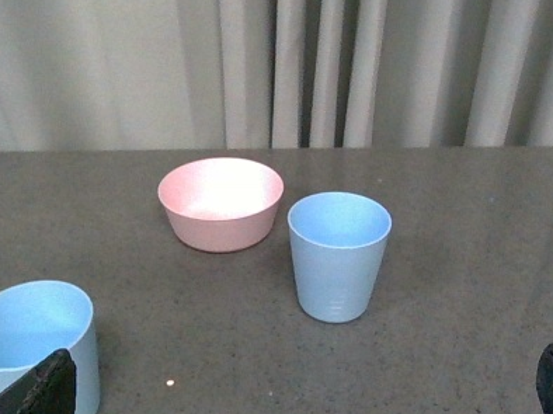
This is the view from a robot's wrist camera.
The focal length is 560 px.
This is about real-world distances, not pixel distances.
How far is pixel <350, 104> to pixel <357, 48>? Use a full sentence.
Pixel <350, 104> and pixel <357, 48> sit about 70 millimetres from each other.
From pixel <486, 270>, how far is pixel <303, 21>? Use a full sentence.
Pixel <486, 270> and pixel <303, 21> sit about 332 millimetres from each other.
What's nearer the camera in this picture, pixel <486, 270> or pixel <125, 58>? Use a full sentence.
Comparing pixel <486, 270> with pixel <125, 58>, the nearer to the camera is pixel <486, 270>.
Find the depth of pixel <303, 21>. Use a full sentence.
The distance from the camera to pixel <303, 21> comes out to 631 millimetres.
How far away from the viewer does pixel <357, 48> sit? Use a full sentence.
Along the camera's viewing axis, pixel <357, 48> is 653 millimetres out.
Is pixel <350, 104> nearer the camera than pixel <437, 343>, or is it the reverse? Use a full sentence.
Of pixel <350, 104> and pixel <437, 343>, the one in front from the camera's view is pixel <437, 343>.
